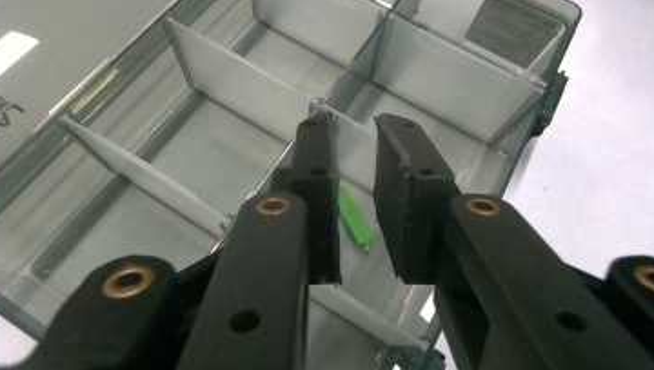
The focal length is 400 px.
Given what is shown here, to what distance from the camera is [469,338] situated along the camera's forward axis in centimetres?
7.0

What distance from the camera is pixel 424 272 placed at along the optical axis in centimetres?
8.8

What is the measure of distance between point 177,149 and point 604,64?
8.44 inches

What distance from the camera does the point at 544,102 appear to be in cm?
13.3

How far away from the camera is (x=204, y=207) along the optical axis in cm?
11.5

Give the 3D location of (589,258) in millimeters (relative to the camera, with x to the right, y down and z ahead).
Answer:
(108, 30, 160)

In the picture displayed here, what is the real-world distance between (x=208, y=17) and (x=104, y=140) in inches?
3.81

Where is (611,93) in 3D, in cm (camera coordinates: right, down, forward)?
(14.2, -4.6, 19.4)

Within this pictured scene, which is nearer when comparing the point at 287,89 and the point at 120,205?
the point at 287,89

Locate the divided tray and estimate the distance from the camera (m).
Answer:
(220,82), 0.154 m

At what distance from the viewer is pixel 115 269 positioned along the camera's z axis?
63 millimetres

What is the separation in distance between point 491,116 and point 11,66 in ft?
0.674

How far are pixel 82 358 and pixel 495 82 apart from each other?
144 millimetres

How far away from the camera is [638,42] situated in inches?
8.21

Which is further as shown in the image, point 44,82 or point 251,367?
point 44,82

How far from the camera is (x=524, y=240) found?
0.216 ft

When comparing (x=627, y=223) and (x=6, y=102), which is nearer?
(x=6, y=102)

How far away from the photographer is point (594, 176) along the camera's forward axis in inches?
6.88
